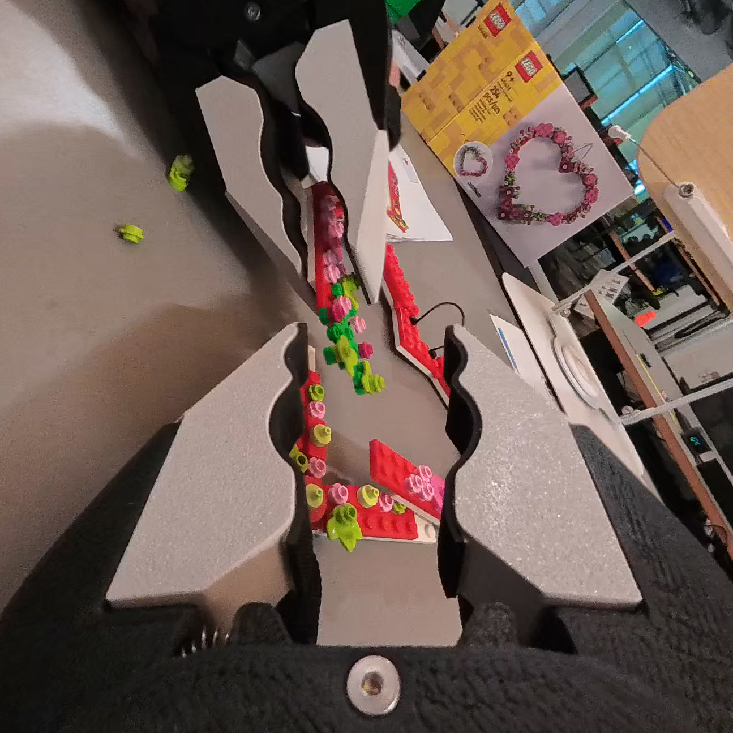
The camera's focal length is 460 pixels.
- more distant: the point at x=268, y=451 or the point at x=529, y=165: The point at x=529, y=165
- distance from the point at x=529, y=165 to the point at x=376, y=330: 14.4 in
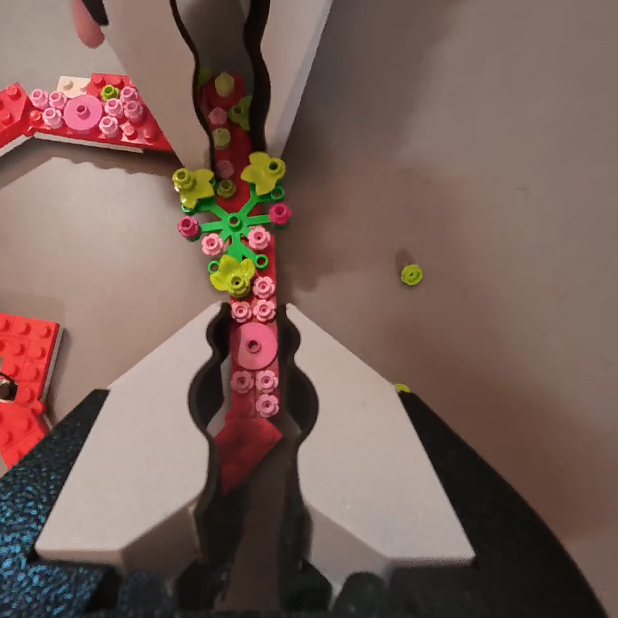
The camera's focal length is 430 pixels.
- more distant: the point at x=305, y=369 or the point at x=25, y=324: The point at x=25, y=324
- distance from the point at x=436, y=429 to the point at x=562, y=54: 7.7 in
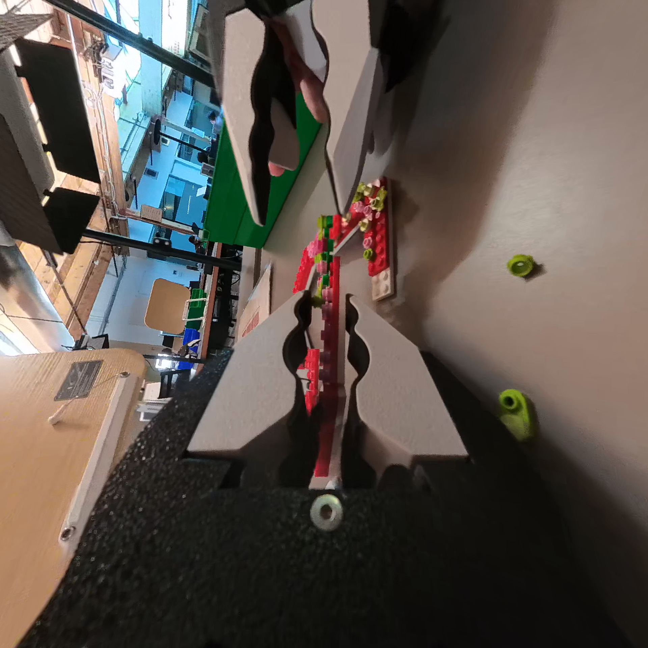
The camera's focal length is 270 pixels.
- more distant: the point at x=119, y=395 or the point at x=563, y=620: The point at x=119, y=395
- distance from the point at x=452, y=375 to the point at x=563, y=620: 2.1 in
